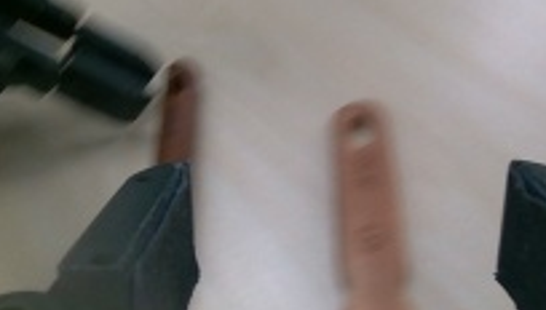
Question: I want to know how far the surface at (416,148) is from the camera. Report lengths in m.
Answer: 0.247 meters

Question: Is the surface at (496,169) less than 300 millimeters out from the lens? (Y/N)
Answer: Y

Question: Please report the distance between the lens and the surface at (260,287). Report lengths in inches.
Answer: 8.4 inches

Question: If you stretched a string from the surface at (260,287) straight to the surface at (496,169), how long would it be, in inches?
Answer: 4.2 inches

